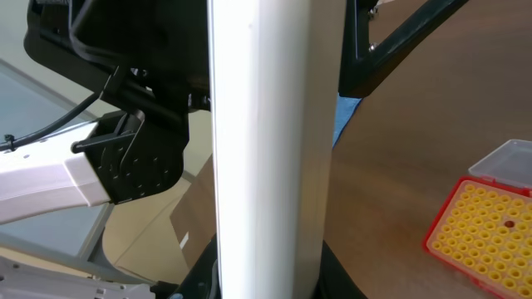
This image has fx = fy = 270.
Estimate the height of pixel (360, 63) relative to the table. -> 25.8cm
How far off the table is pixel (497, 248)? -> 5.6cm
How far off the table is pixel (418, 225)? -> 0.0cm
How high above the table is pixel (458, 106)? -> 0.0cm
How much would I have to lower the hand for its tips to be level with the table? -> 27.6cm
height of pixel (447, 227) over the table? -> 5.6cm
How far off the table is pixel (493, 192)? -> 5.8cm
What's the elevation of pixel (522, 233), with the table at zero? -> 5.6cm
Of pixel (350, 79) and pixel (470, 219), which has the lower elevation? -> pixel (470, 219)
